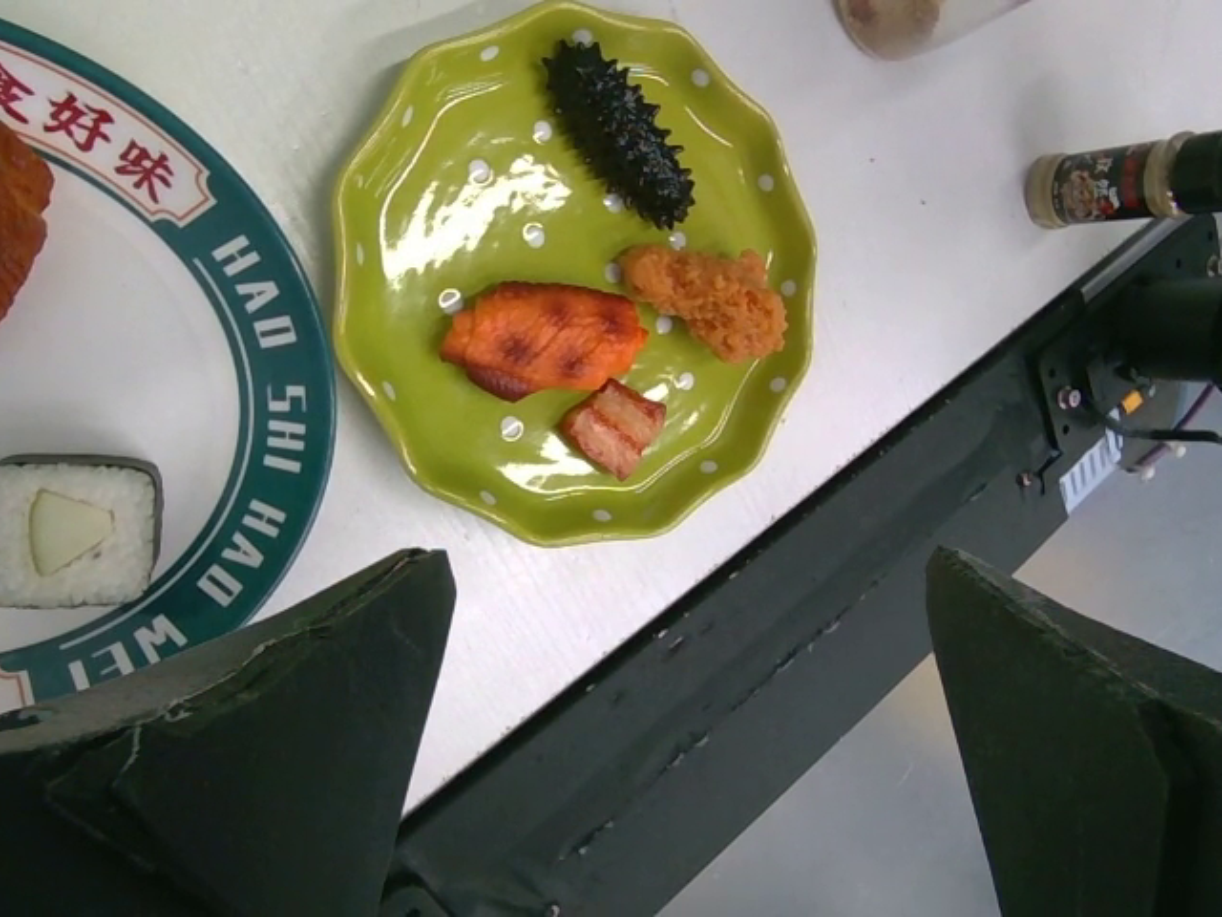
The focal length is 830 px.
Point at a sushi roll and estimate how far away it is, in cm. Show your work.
Pixel: (65, 507)
Endpoints: (67, 455), (67, 606)
Size in pixels = 606 - 455 = 151 px
Physical size ~ 4.2 cm
Distance = focal length * physical size / size in pixels = 830 * 4.2 / 151 = 23.1 cm
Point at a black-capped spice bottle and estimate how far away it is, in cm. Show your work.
Pixel: (1196, 172)
Endpoints: (1146, 144), (1151, 216)
Size in pixels = sqrt((1151 - 1146)**2 + (216 - 144)**2) = 72 px
Physical size ~ 3.5 cm
Distance = focal length * physical size / size in pixels = 830 * 3.5 / 72 = 40.3 cm
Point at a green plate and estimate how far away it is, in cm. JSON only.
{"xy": [476, 209], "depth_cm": 29.1}
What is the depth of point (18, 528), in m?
0.22
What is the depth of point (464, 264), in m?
0.29
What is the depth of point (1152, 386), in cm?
53.6
